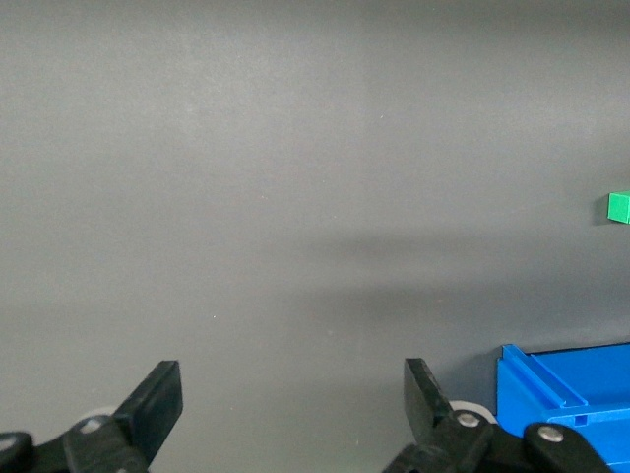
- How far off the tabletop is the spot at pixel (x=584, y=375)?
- 69 mm.
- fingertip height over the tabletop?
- 340 mm.
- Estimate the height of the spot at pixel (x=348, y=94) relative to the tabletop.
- 0 mm.
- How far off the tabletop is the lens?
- 487 mm.
